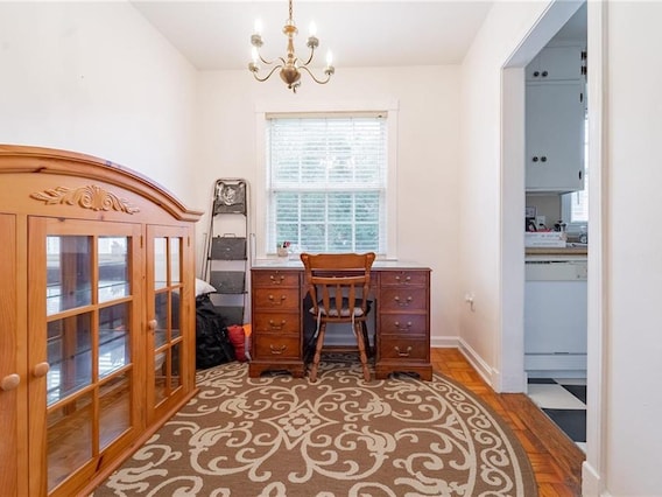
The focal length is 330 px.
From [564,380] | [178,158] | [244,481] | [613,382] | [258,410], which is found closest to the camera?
[613,382]

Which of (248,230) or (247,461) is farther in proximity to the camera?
(248,230)

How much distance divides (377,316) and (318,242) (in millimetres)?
1147

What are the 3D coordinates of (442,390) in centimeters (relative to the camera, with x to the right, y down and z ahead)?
(73, 93, 211)

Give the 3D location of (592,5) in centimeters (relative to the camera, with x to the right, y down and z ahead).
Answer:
(96, -89, 116)

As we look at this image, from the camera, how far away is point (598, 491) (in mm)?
1140

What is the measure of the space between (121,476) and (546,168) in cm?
324

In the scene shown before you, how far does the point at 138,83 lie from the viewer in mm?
2414

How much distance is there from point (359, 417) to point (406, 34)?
277cm

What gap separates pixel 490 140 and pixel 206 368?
2.68 m

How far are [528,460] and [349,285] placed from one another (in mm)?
1280

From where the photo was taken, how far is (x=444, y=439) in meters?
1.58

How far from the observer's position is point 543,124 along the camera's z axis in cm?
253

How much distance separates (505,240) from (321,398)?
1.54 metres

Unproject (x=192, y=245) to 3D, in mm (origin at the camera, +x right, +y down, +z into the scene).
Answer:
(-840, -17, 2035)

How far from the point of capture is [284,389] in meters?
2.16

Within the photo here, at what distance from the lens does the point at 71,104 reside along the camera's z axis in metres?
1.90

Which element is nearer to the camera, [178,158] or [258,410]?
[258,410]

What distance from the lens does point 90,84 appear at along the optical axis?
2015 mm

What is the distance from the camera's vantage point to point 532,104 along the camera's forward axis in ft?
8.28

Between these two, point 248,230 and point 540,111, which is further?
point 248,230

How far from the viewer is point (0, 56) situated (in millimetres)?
1513

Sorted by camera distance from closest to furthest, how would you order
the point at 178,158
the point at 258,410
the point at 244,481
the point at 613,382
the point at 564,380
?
1. the point at 613,382
2. the point at 244,481
3. the point at 258,410
4. the point at 564,380
5. the point at 178,158
